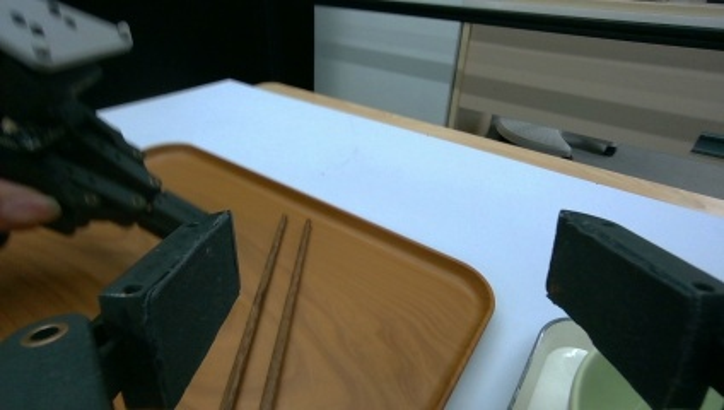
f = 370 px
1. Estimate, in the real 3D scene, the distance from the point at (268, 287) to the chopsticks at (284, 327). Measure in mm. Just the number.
38
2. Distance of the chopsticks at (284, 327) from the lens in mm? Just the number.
217
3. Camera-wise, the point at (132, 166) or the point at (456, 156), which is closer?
point at (132, 166)
